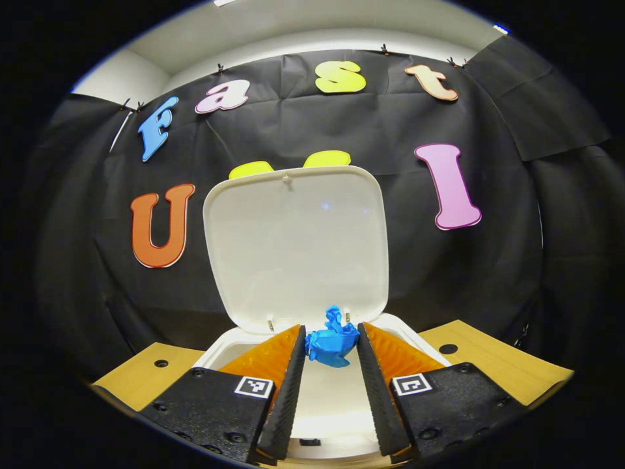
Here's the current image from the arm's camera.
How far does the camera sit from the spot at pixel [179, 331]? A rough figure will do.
49cm from the camera.
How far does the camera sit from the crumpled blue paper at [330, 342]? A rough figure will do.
11cm from the camera.
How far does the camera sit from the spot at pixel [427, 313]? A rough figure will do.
52cm from the camera.
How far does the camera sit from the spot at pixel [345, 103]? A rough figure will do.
53cm from the camera.
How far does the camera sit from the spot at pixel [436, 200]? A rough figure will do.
48cm from the camera.
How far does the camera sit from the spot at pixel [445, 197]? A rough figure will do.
48cm from the camera.
